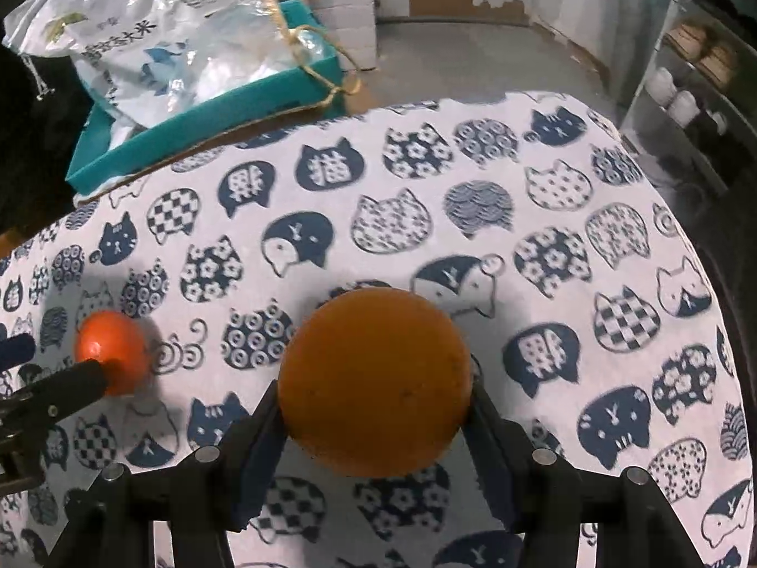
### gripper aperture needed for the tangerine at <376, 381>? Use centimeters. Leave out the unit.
5.5

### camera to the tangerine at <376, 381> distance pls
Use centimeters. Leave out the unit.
8.7

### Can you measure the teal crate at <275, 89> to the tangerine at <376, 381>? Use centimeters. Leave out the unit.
32.7

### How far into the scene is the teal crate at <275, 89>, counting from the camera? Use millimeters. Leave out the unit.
287

